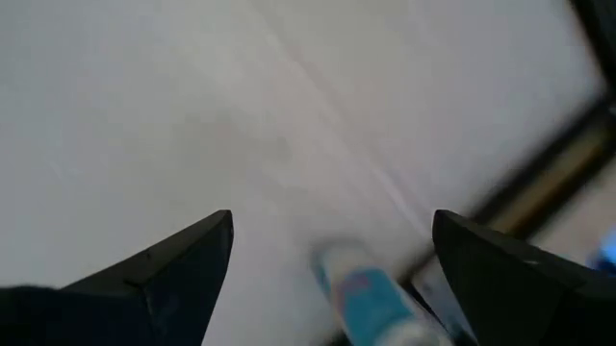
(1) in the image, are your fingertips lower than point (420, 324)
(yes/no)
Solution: no
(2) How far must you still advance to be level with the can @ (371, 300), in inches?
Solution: 3.0
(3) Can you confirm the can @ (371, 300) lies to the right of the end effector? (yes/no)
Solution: yes
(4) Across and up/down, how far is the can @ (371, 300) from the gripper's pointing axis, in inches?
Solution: right: 1.3; down: 4.1
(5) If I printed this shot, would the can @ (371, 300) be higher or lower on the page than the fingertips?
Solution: lower
